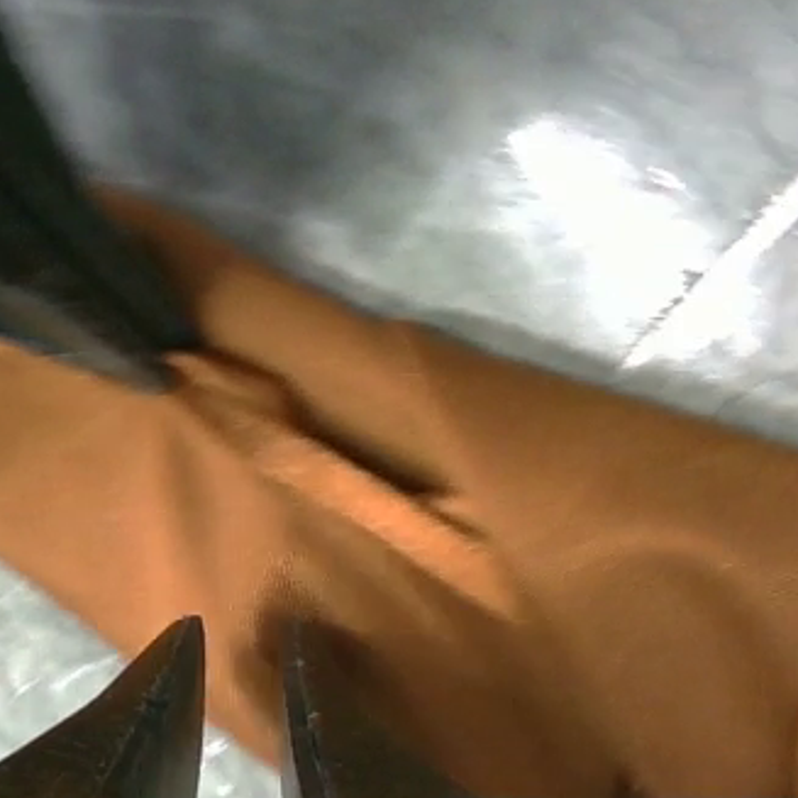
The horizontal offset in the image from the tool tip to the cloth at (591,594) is 1.8 in right.
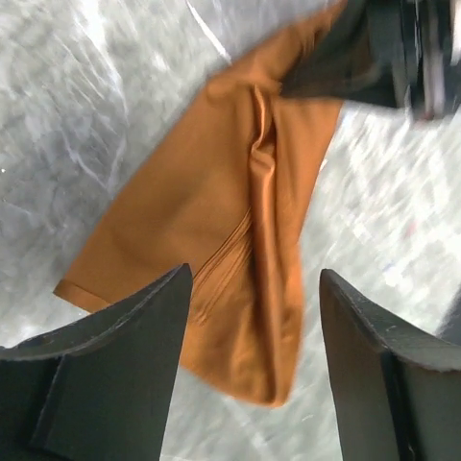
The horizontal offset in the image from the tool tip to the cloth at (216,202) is 1.1 in left.
